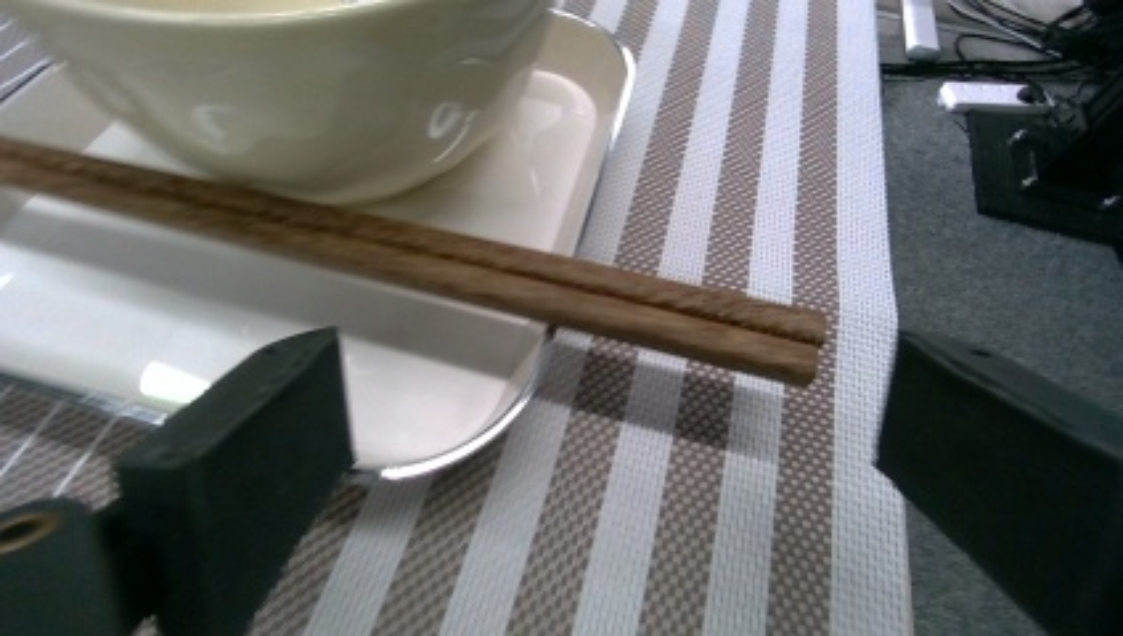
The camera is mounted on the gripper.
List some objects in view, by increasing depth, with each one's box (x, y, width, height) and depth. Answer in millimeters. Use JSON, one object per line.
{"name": "cream ceramic bowl", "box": [0, 0, 554, 204], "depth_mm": 100}
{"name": "brown wooden chopstick", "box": [0, 138, 826, 246], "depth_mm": 104}
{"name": "striped placemat", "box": [0, 0, 911, 636], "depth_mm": 114}
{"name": "white rectangular tray", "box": [0, 13, 633, 467], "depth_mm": 132}
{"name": "white power strip", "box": [938, 82, 116, 32], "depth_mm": 1185}

